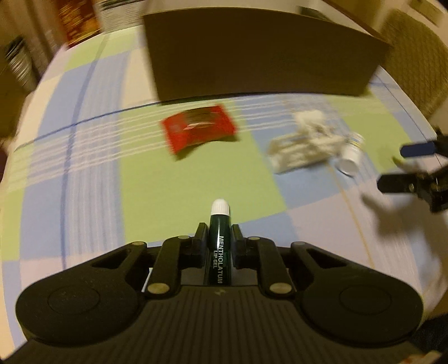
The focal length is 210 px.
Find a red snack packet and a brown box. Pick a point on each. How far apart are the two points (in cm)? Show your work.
Red snack packet: at (199, 125), depth: about 19.8 cm
Brown box: at (204, 51), depth: about 18.9 cm
Offset across the image: about 8.2 cm
Depth offset = 19.8 - 18.9 = 0.9 cm
Total distance = sqrt(offset across the image^2 + depth offset^2) = sqrt(8.2^2 + 0.9^2) = 8.2 cm
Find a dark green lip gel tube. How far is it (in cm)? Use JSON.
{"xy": [218, 273], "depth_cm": 12.0}
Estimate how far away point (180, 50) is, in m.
0.183
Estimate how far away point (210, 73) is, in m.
0.217
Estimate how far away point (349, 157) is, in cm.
18.7
